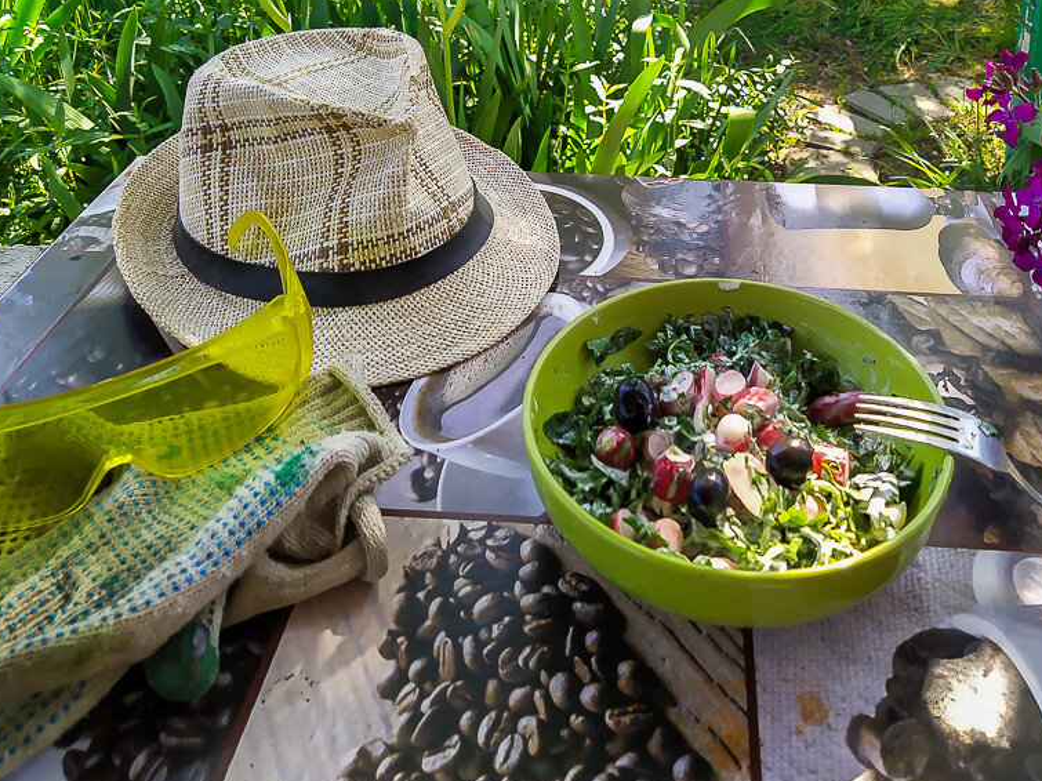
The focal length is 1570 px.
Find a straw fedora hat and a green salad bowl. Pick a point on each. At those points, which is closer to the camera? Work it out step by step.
Straw fedora hat: at (336, 207), depth ≈ 88.9 cm
Green salad bowl: at (672, 569), depth ≈ 66.9 cm
Compare the depths: 66.9 < 88.9
Closer: green salad bowl
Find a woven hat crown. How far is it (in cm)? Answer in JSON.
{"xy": [322, 151], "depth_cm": 90.1}
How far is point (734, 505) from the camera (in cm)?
70.5
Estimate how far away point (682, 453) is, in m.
0.72
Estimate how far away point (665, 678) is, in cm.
69.9
